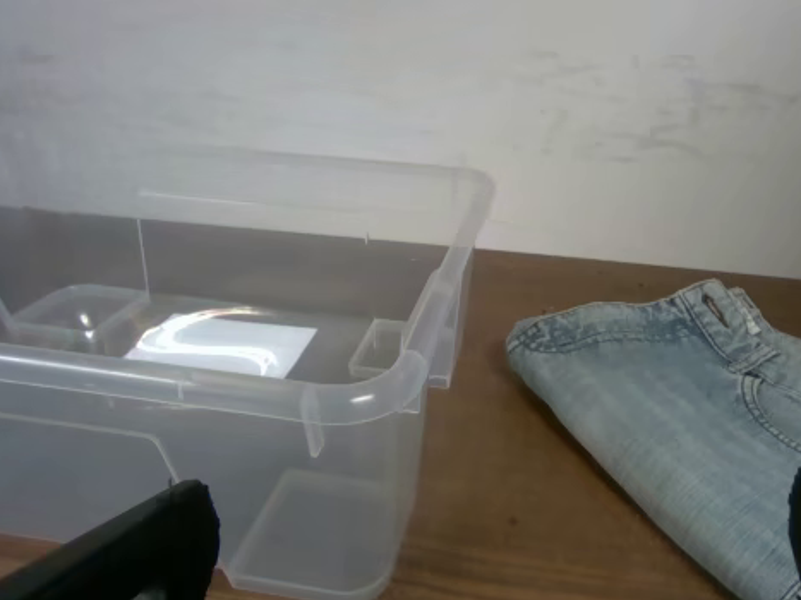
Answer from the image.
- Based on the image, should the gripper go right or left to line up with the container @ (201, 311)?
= left
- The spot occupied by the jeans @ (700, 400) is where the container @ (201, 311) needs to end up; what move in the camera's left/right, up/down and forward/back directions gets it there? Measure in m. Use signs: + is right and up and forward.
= [0.378, -0.056, -0.119]
